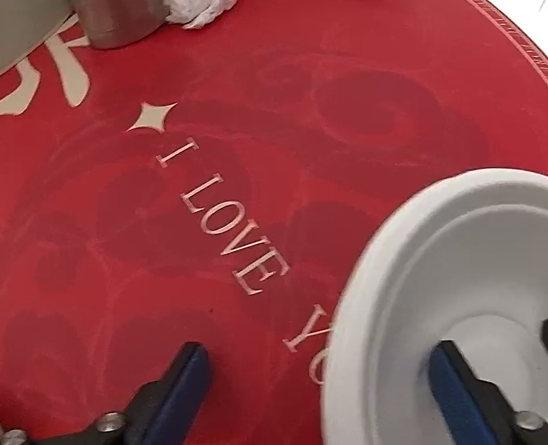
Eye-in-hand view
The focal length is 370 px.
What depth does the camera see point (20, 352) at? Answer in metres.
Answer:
About 0.122 m.
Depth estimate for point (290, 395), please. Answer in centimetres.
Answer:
Looks like 11.4 cm.
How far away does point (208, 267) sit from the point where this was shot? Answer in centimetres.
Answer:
Point (208, 267) sits about 13.7 cm away.
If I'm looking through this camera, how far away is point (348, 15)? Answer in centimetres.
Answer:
The camera is 22.4 cm from point (348, 15).
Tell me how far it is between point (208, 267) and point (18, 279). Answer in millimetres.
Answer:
Roughly 94 mm in a straight line.
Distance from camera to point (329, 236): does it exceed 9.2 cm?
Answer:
Yes
